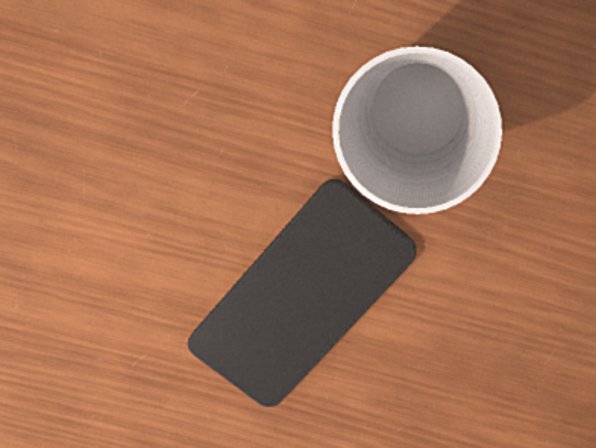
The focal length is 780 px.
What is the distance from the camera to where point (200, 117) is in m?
0.49

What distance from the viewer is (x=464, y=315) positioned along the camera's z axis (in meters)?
0.51

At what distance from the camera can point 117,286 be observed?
0.54 meters

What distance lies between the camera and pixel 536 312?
1.633 feet

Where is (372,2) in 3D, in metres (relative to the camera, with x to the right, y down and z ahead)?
(0.044, -0.129, 0.455)

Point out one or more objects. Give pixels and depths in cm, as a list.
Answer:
- cup (417, 129): 46.9 cm
- phone (302, 293): 50.9 cm

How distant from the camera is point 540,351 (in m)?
0.51

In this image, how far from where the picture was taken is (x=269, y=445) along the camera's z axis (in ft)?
1.83

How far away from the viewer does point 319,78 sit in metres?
0.47

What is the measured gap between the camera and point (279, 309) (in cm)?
51.5
